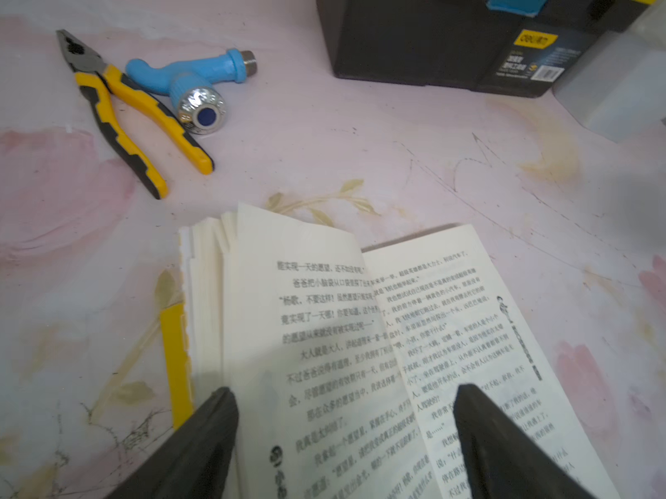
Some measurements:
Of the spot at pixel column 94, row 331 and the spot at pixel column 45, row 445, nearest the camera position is the spot at pixel column 45, row 445.
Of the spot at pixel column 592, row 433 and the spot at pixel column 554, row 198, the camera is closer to the spot at pixel column 592, row 433.
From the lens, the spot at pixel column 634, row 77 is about 32.9 cm away.
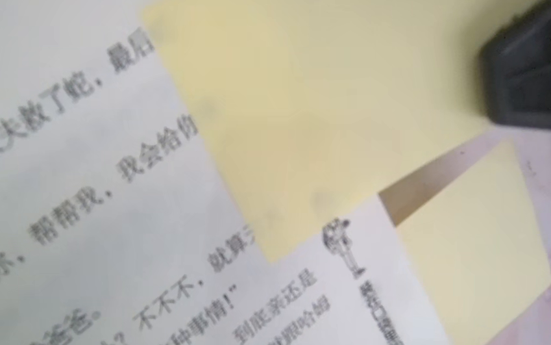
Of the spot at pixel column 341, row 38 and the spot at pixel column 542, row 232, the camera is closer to the spot at pixel column 341, row 38.
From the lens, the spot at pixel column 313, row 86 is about 9.4 cm away.
